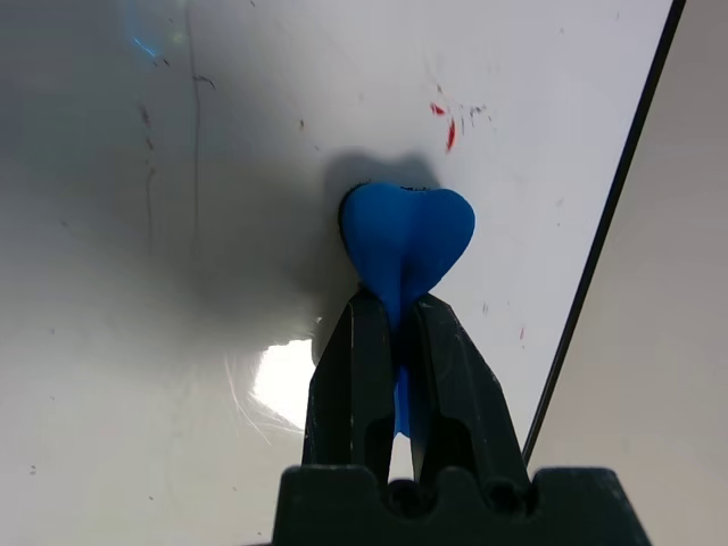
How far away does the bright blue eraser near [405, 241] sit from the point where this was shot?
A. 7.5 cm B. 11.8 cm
B.
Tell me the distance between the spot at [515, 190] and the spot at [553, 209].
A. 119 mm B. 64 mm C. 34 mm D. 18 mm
D.
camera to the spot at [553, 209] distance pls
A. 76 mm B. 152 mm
B.
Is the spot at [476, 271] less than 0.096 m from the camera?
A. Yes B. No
B.
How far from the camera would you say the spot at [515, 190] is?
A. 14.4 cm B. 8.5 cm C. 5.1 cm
A.
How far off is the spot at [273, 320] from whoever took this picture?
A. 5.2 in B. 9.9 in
A.
